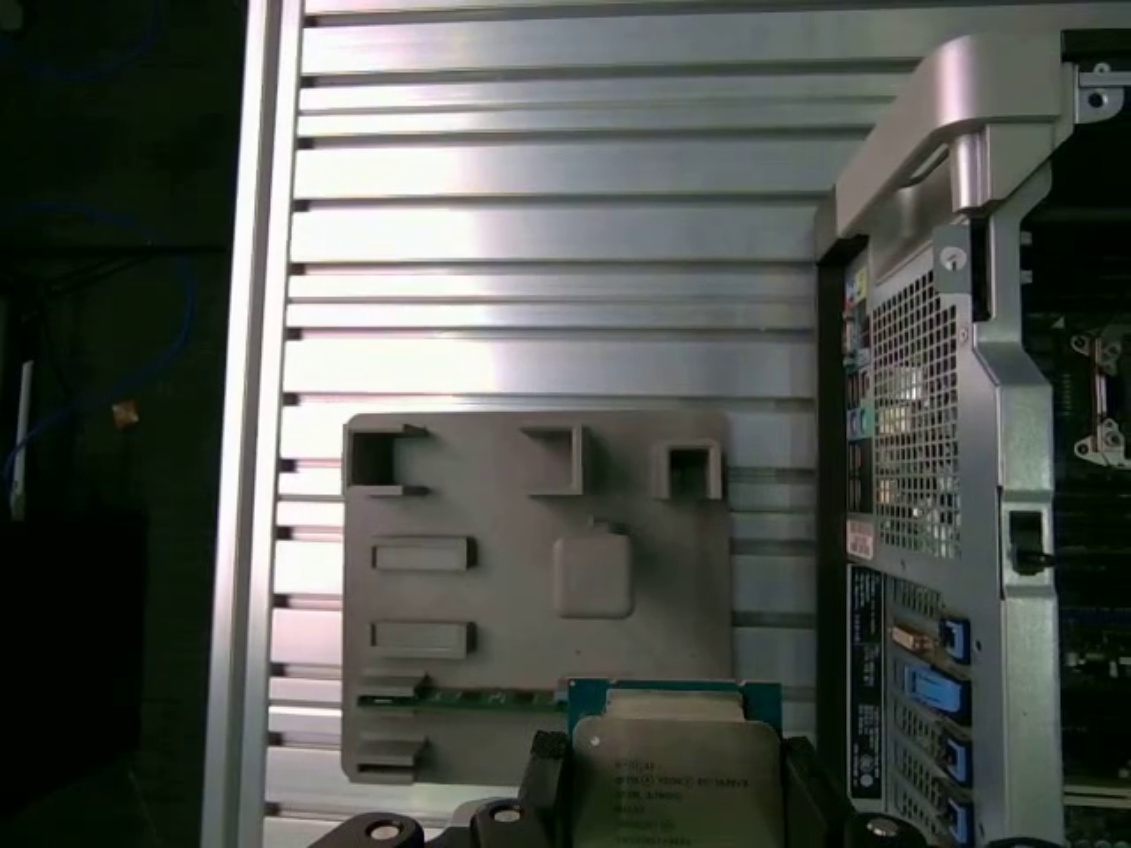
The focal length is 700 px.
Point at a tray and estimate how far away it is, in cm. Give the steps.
Pixel: (532, 530)
Edge pixels: (344, 599), (732, 595)
Span in pixels = √((732 − 344)² + (599 − 595)²) = 388 px
True span ≈ 21.6 cm
Distance = focal length × true span ÷ span in pixels = 700 × 21.6 ÷ 388 = 39.0 cm
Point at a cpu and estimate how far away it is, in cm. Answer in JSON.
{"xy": [672, 776], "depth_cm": 14.0}
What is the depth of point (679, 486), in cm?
37.3
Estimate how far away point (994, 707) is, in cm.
21.7
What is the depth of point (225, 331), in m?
1.264
